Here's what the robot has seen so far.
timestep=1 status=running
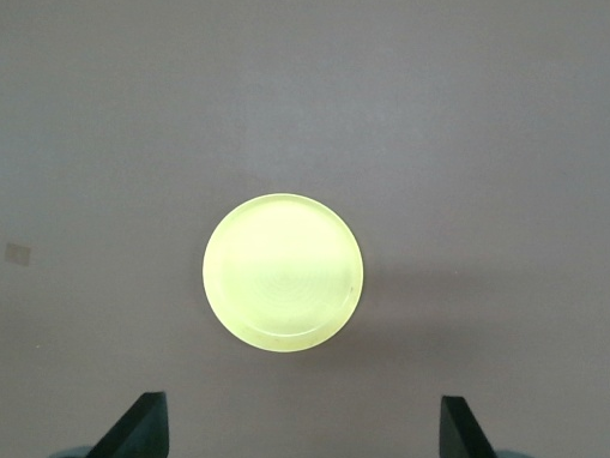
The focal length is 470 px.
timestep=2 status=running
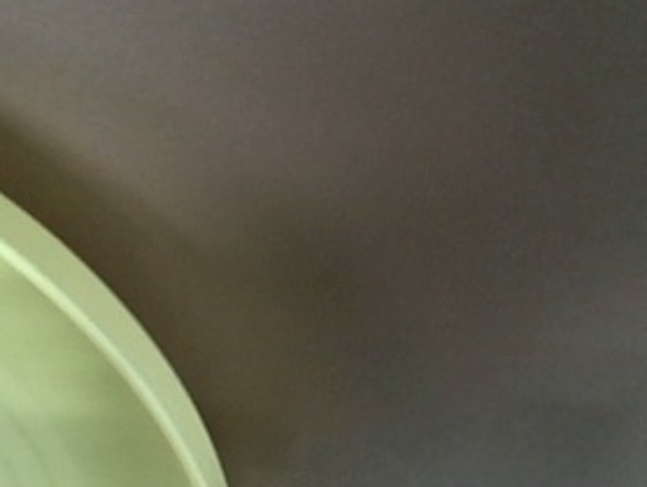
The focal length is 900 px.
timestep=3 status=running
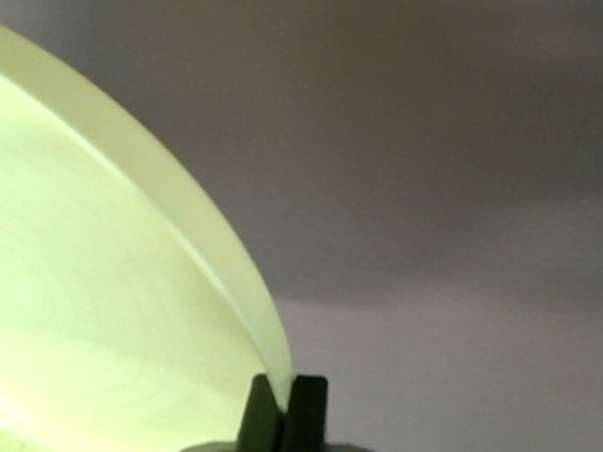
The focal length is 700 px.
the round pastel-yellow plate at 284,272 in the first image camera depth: 554 millimeters.
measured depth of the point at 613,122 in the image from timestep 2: 120 millimeters.
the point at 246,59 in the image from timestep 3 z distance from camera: 257 millimeters.
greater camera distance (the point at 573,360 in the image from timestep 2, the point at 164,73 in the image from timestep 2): The point at 573,360 in the image from timestep 2.
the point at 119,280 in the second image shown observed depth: 141 millimeters.
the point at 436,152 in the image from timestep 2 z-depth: 124 millimeters.
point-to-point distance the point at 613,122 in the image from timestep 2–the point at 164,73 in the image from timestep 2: 60 millimeters.
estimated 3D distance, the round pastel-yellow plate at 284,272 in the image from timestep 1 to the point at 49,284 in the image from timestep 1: 287 millimeters.
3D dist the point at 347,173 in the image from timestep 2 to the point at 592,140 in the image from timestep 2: 33 millimeters.
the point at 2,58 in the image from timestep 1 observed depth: 566 millimeters.
